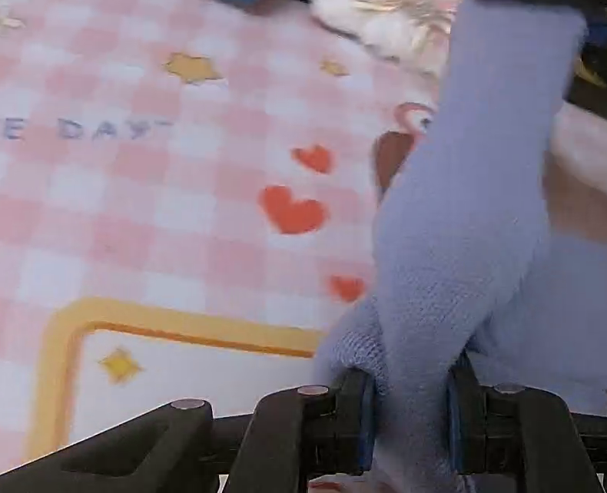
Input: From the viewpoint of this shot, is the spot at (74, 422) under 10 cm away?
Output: no
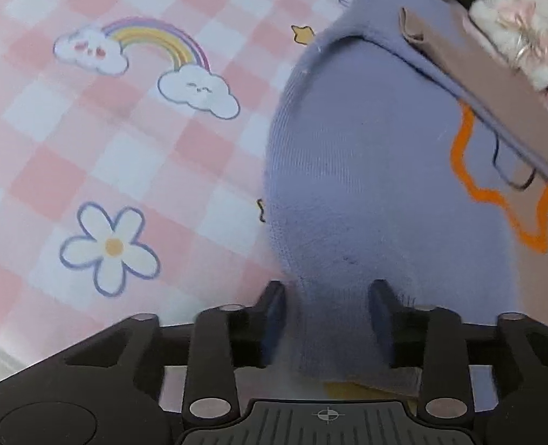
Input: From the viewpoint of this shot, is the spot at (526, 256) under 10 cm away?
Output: no
